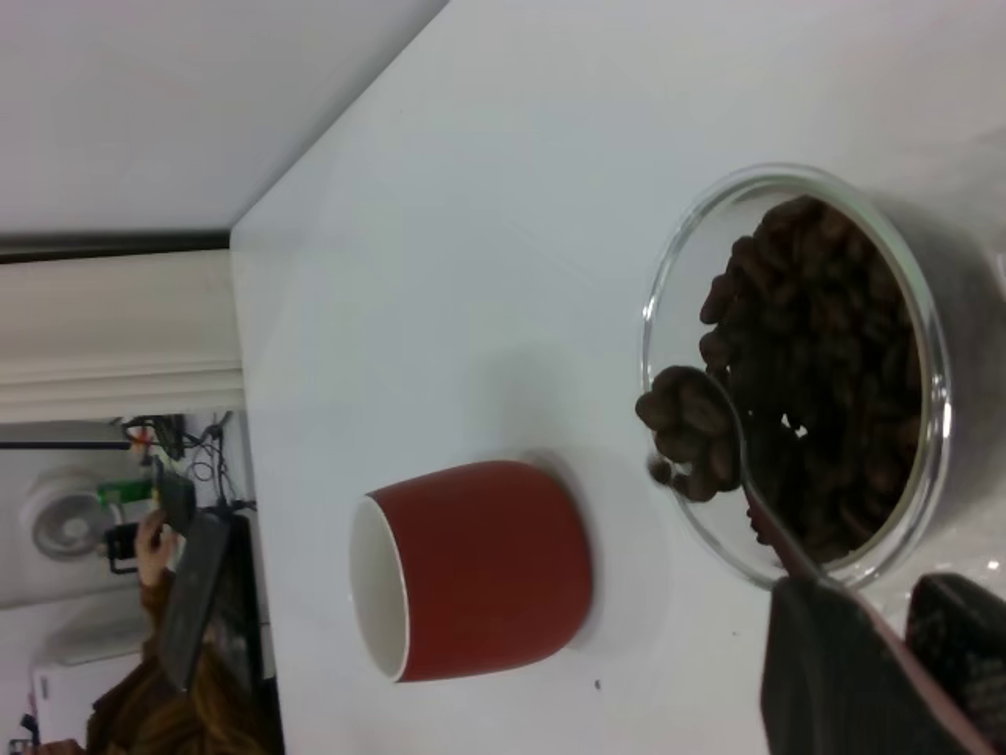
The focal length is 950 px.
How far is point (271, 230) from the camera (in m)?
0.840
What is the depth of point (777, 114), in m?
0.291
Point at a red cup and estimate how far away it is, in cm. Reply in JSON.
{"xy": [469, 557], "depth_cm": 38.2}
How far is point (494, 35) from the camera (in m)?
0.444
